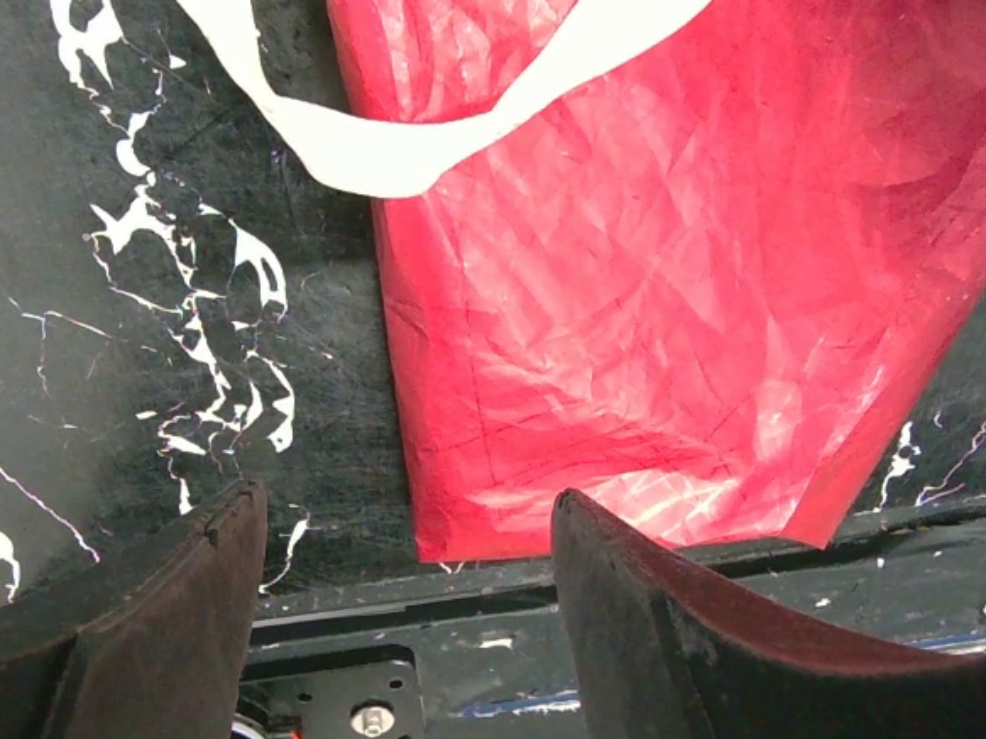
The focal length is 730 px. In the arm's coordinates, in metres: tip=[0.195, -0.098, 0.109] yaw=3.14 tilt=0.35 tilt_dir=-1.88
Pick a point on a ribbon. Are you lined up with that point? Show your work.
Ribbon: at (389, 153)
Spot straight below the gripper: (381, 356)
Gap right in the picture ~ 0.001 m
Gap up in the picture ~ 0.059 m
Picture right, in the arm's axes = (cos(yaw), sin(yaw)) = (cos(3.14), sin(3.14)) = (-1.000, 0.002)
Picture up, in the arm's axes = (-sin(yaw), cos(yaw)) = (-0.002, -1.000)
Move = gap right * picture right + gap up * picture up = 0.001 * (-1.000, 0.002) + 0.059 * (-0.002, -1.000) = (-0.001, -0.059) m
Goal = tip + move = (0.195, -0.098) + (-0.001, -0.059) = (0.194, -0.157) m
Distance to move = sqrt((-0.001)**2 + (-0.059)**2) = 0.059 m
Lined up (within 0.02 m)? 0.059 >= 0.02, so no
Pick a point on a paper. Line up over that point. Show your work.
Paper: at (694, 288)
Spot straight below the gripper: (381, 356)
Gap right in the picture ~ 0.080 m
Gap up in the picture ~ 0.022 m
Picture right, in the arm's axes = (cos(yaw), sin(yaw)) = (cos(3.14), sin(3.14)) = (-1.000, 0.002)
Picture up, in the arm's axes = (-sin(yaw), cos(yaw)) = (-0.002, -1.000)
Move = gap right * picture right + gap up * picture up = 0.080 * (-1.000, 0.002) + 0.022 * (-0.002, -1.000) = (-0.080, -0.022) m
Goal = tip + move = (0.195, -0.098) + (-0.080, -0.022) = (0.115, -0.120) m
Distance to move = sqrt((-0.080)**2 + (-0.022)**2) = 0.083 m
Lined up already (within 0.02 m)? 0.083 >= 0.02, so no
